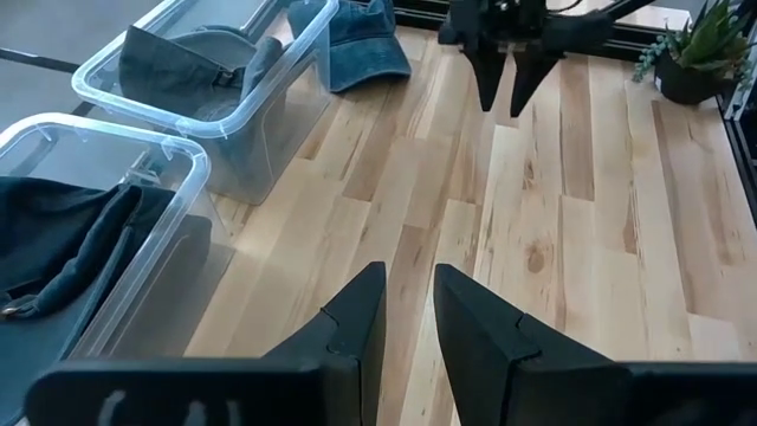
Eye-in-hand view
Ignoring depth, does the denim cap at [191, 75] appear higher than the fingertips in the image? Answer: Yes
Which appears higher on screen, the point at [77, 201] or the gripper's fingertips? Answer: The point at [77, 201]
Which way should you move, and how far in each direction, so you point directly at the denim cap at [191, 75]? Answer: Left 230 millimetres, then up 59 millimetres
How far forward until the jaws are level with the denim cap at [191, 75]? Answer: 368 millimetres
